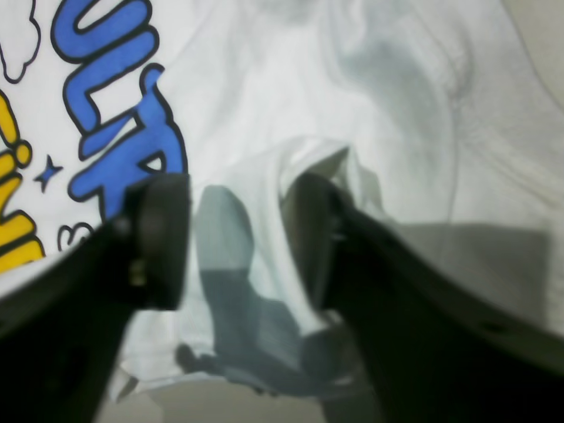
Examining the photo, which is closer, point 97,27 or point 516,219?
point 516,219

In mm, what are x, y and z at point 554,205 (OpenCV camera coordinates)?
(99, -2, 123)

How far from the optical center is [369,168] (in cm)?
12.6

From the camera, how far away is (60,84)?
19.7 centimetres

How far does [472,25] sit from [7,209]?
0.292m

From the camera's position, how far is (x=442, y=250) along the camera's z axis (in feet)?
0.393

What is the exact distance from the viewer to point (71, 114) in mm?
195

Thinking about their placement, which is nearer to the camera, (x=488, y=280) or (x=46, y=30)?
(x=488, y=280)

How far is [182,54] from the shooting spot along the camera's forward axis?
170 millimetres

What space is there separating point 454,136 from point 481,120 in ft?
0.044

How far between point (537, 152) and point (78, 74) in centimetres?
24.0

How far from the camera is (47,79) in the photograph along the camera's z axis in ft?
0.657

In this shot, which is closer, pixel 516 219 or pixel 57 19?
pixel 516 219

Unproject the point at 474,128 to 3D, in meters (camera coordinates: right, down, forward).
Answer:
(0.075, -0.032, 0.130)

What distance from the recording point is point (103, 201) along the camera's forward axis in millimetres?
189

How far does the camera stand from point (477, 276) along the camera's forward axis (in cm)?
11.8

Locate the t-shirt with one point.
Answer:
(294,71)

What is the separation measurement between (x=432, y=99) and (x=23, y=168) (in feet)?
0.820
